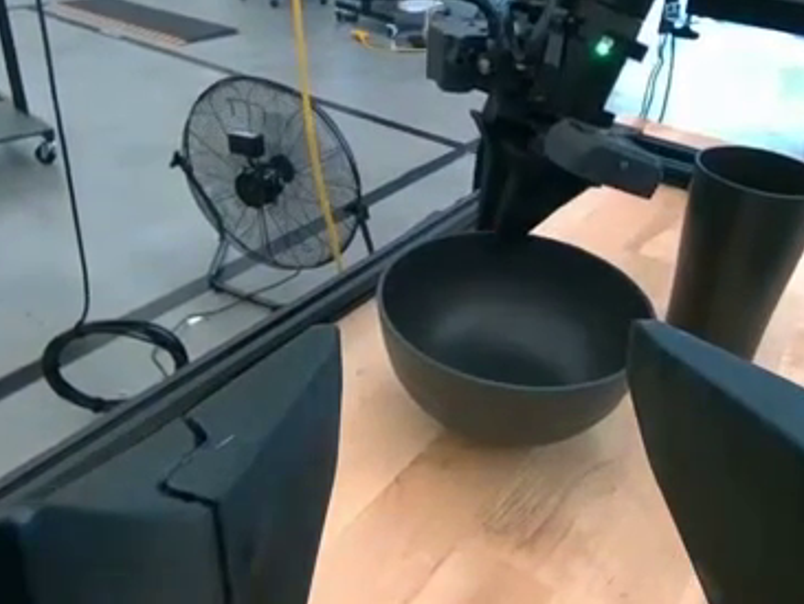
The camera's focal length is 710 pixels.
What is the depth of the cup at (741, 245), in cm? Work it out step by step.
Physical span ≈ 6.8 cm
Edge pixels: (685, 219), (793, 269)
Span in the image = √((793 − 685)² + (269 − 219)²) = 119 px
Depth = focal length × physical span / span in the image = 710 × 6.8 / 119 = 40.6 cm
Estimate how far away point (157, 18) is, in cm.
475.6
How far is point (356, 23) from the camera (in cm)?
503.6
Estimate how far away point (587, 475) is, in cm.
37.8
